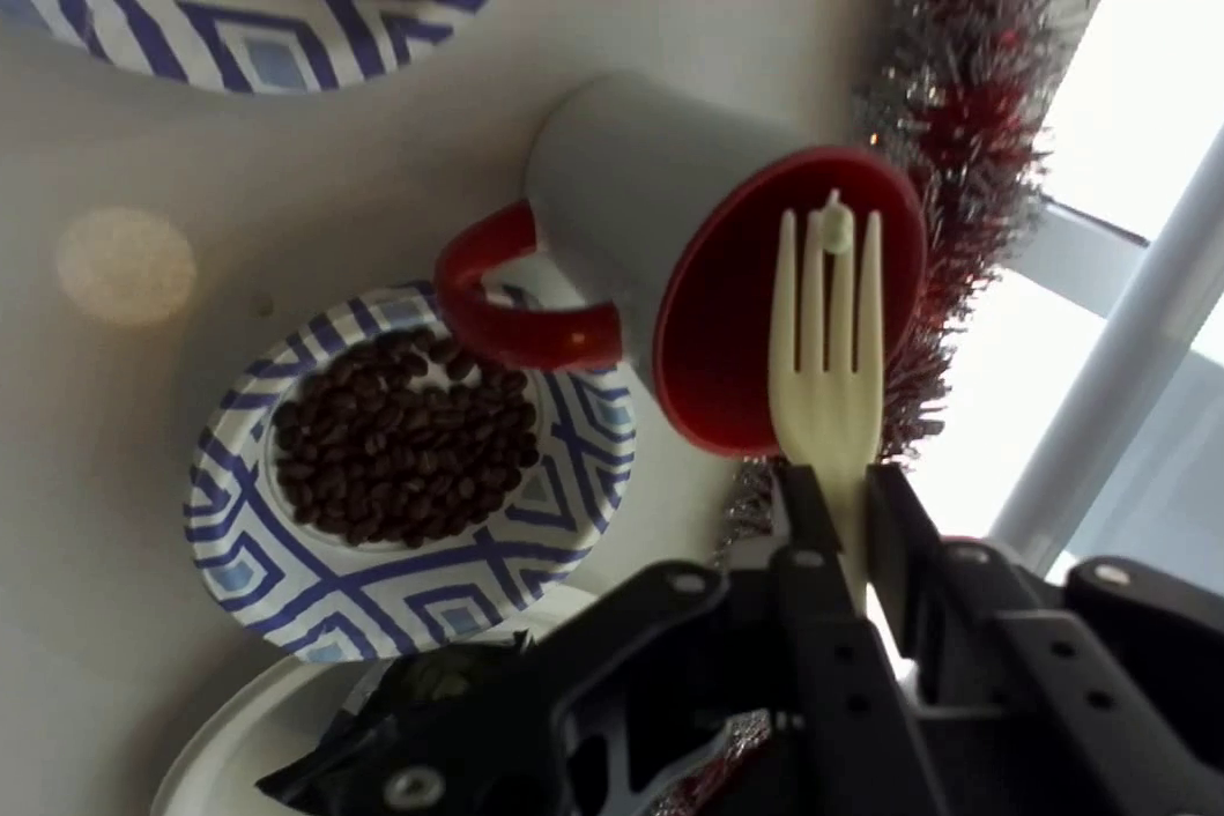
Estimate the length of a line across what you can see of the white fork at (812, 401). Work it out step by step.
Actual size ≈ 2.3 cm
Edge pixels: (770, 401), (883, 401)
Size in pixels = 883 - 770 = 113 px
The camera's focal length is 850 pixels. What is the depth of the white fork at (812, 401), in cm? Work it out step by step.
Depth = focal length * actual size / size in pixels = 850 * 2.3 / 113 = 17.3 cm
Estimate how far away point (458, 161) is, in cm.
26.9
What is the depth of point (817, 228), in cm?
17.2
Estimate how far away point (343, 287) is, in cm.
27.2
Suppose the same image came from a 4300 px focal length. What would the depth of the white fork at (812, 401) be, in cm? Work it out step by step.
Depth = focal length * actual size / size in pixels = 4300 * 2.3 / 113 = 87.5 cm
